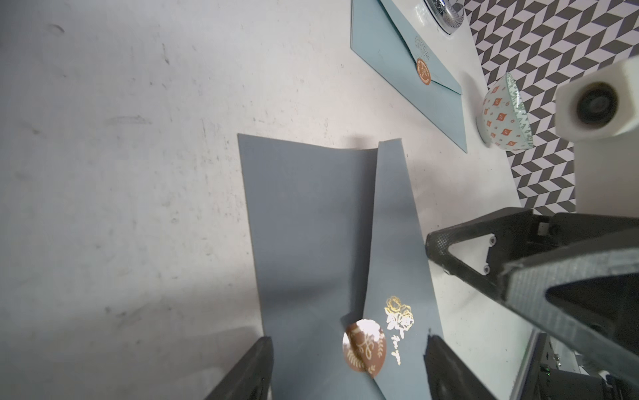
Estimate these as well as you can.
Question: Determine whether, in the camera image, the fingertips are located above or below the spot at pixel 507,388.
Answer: above

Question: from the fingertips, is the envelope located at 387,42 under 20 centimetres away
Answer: nope

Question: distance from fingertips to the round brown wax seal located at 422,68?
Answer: roughly 29.6 centimetres

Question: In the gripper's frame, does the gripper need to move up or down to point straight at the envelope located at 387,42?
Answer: up

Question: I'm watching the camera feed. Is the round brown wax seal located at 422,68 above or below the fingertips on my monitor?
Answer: above

